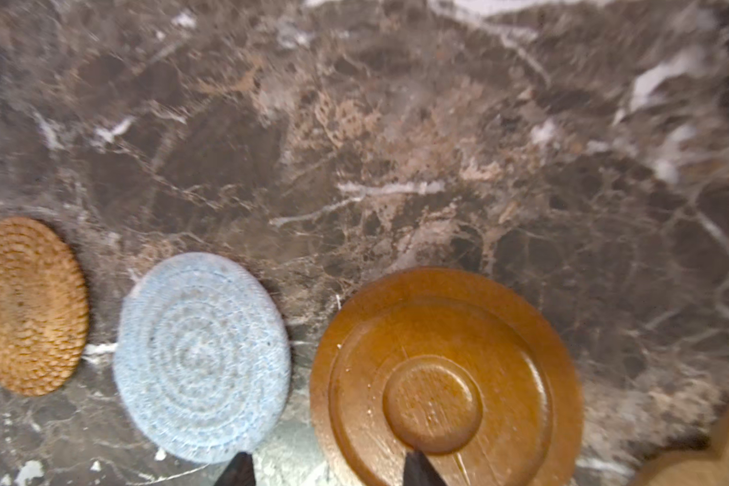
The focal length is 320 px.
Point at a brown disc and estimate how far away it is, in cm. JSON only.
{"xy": [447, 395], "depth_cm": 13.8}
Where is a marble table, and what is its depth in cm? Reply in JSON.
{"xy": [368, 123], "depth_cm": 14.5}
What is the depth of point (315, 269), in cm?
15.6
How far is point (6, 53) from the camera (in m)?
0.20
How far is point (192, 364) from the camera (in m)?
0.17
